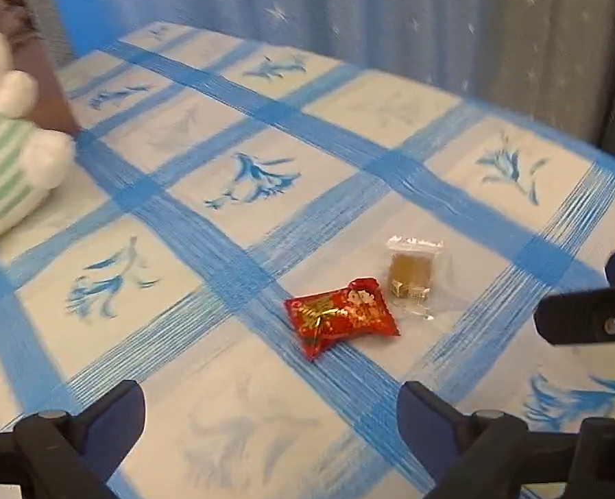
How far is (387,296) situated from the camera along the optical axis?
25.0cm

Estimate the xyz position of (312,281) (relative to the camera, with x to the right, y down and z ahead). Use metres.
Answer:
(0.003, 0.016, 0.262)

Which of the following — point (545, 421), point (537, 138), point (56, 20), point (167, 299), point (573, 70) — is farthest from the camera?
point (573, 70)

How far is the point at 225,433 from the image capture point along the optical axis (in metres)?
0.209

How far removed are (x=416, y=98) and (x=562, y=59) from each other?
86.0 cm

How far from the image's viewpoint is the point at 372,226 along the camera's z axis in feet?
0.934

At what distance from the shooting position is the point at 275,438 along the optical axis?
20.6 centimetres

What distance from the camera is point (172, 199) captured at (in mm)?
318

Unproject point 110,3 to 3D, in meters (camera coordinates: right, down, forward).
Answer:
(-0.245, -0.317, 0.565)

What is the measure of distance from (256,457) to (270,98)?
0.931 ft

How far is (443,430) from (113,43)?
1.979 ft

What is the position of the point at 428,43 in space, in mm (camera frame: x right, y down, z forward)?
(221, -371, 857)

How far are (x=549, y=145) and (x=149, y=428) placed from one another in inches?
11.91

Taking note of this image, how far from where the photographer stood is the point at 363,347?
0.232 meters

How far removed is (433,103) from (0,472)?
358mm

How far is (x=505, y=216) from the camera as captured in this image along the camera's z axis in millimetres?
281

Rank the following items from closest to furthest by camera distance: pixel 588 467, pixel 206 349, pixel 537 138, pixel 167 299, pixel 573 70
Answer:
pixel 588 467
pixel 206 349
pixel 167 299
pixel 537 138
pixel 573 70

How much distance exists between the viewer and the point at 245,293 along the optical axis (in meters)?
0.261

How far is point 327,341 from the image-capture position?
23.1 cm

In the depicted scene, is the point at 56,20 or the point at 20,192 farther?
the point at 56,20

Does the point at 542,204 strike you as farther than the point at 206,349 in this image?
Yes

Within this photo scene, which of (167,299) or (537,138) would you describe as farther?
(537,138)

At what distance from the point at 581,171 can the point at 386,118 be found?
5.60 inches
